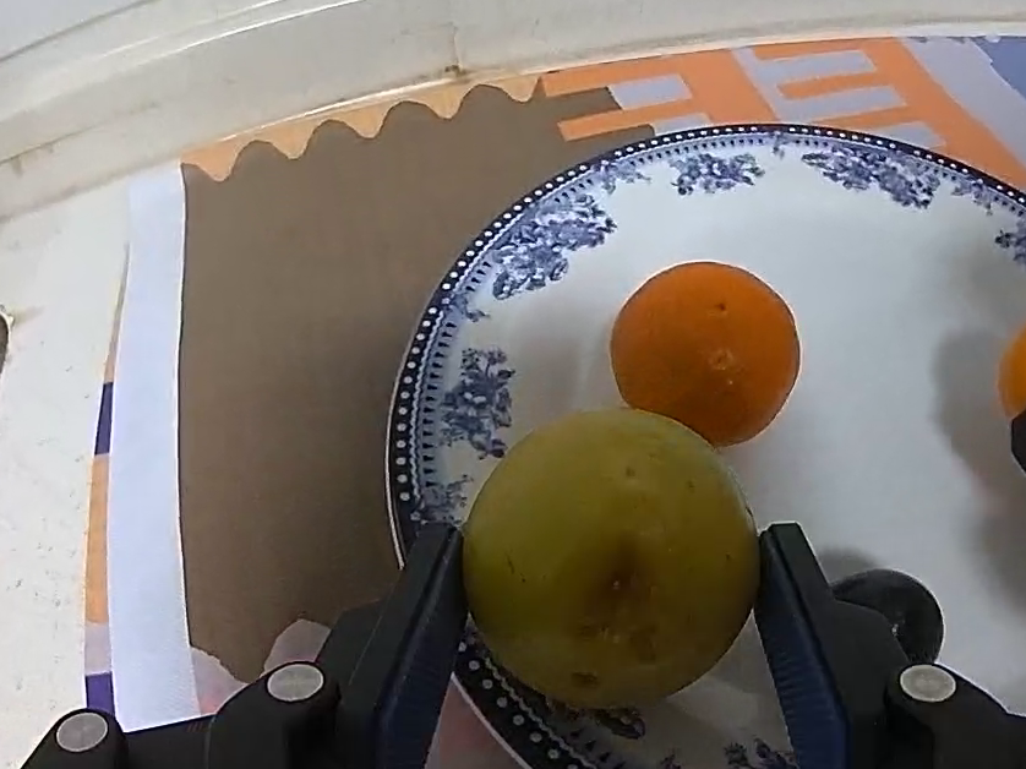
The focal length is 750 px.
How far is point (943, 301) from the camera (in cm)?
19.6
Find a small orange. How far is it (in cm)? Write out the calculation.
Location: (703, 343)
Endpoints: (623, 307), (791, 386)
Apparent size = sqrt((791 - 623)^2 + (386 - 307)^2) = 186 px
Physical size: about 3.9 cm
Distance = focal length * physical size / apparent size = 750 * 3.9 / 186 = 15.7 cm
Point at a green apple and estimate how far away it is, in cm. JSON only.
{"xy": [607, 543], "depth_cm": 9.3}
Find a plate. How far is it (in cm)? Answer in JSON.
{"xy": [907, 261], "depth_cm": 20.6}
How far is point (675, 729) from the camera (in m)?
0.120
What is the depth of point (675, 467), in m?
0.101
